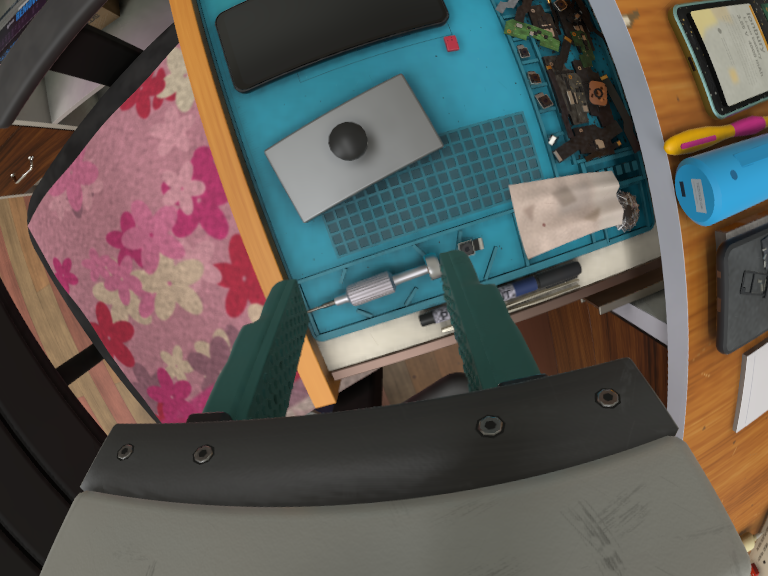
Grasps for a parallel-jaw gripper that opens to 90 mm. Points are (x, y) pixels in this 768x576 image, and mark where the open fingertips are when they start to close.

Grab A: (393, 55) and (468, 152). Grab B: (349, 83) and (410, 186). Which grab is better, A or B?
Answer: B

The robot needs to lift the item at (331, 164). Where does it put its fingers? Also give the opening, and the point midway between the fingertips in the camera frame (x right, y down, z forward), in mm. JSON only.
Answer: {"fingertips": [[324, 98], [382, 198]], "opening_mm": 83, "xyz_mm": [-21, -97, 257]}

